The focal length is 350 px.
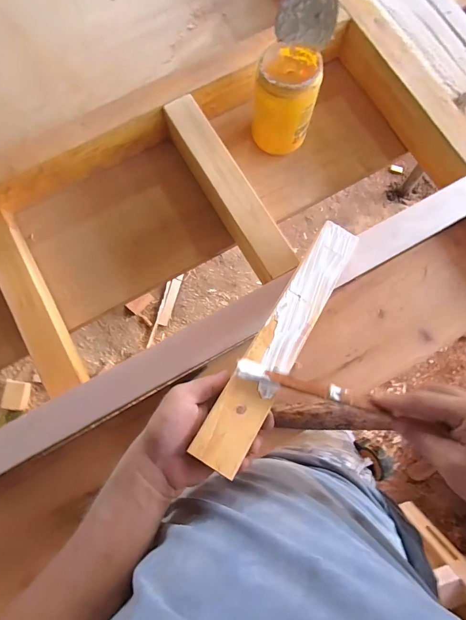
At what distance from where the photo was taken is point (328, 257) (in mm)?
440

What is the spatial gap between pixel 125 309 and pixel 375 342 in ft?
3.632

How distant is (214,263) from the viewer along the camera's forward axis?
1466 mm

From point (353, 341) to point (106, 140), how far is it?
1.609ft

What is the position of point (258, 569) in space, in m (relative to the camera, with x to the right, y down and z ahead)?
(0.019, 0.188, 0.257)

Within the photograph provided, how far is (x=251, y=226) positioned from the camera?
0.513 m

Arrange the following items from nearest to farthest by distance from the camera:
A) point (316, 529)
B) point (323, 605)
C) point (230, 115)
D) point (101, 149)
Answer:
1. point (323, 605)
2. point (316, 529)
3. point (101, 149)
4. point (230, 115)

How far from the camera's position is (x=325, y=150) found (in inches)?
24.03

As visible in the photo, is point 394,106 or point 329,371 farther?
point 394,106

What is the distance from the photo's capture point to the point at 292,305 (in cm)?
41.0

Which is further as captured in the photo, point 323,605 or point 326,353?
point 326,353

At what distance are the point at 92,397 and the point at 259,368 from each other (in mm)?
234

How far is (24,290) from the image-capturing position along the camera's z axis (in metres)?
0.529

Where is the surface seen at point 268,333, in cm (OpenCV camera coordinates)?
(4.0, 2.7, 39.3)

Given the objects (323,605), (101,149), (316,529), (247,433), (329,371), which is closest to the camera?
(323,605)

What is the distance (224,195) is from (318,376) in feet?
0.975

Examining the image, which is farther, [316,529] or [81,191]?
[81,191]

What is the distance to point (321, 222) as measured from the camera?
1507 millimetres

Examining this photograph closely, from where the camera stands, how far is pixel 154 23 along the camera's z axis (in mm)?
681

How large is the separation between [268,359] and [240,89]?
1.596 ft

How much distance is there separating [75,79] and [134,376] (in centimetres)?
57.1

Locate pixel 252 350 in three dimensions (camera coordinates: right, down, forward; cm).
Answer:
(2.1, 4.4, 38.1)

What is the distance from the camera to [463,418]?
30.7cm
